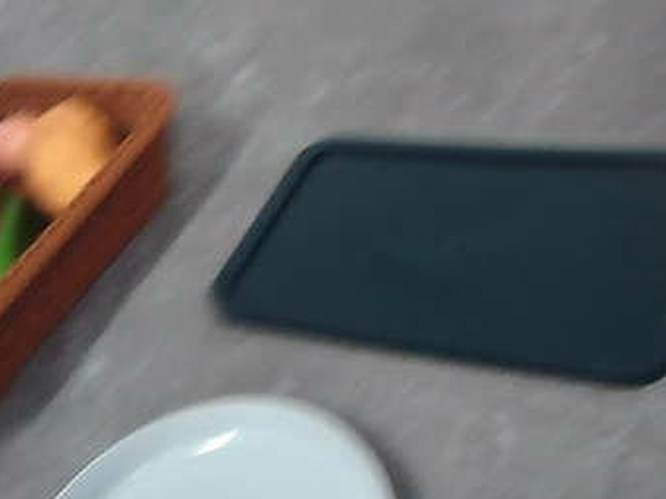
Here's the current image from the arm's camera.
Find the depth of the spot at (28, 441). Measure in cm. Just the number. 49.4
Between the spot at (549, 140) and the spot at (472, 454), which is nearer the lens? spot at (472, 454)
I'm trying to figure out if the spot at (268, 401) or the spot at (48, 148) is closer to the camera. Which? spot at (268, 401)
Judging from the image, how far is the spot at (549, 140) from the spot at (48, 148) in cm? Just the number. 31.4
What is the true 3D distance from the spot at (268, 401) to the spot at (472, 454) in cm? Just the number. 10.5
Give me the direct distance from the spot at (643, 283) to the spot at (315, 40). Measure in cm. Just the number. 37.3
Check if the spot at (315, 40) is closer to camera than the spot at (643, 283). no
